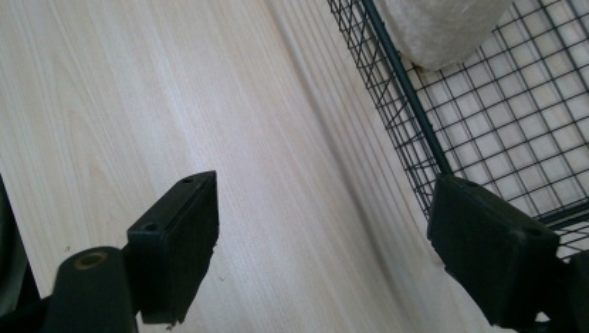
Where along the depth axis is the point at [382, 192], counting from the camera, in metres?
0.183

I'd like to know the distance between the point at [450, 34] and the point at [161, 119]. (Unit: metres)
0.174

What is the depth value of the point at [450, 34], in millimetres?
135

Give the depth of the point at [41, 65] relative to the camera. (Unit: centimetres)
22.1

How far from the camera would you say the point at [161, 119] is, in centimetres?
20.5

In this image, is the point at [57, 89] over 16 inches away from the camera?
Nope

